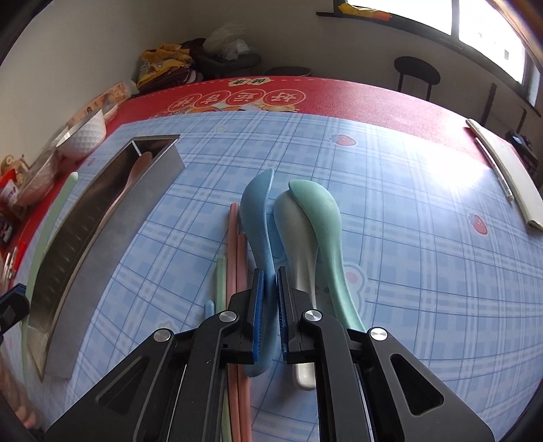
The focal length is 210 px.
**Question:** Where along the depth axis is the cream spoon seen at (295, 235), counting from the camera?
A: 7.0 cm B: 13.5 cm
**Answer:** B: 13.5 cm

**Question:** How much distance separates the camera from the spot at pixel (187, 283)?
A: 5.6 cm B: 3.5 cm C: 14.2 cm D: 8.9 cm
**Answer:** C: 14.2 cm

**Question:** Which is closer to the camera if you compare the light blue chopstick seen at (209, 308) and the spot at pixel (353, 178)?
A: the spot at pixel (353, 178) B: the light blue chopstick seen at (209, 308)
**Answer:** B: the light blue chopstick seen at (209, 308)

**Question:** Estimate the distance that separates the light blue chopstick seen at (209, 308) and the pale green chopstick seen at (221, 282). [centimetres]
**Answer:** 1.9 cm

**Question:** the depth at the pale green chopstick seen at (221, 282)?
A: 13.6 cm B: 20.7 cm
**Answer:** A: 13.6 cm

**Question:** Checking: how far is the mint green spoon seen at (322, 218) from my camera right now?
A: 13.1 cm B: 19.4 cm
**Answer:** A: 13.1 cm

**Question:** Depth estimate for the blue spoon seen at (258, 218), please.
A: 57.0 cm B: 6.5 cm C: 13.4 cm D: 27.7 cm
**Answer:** C: 13.4 cm

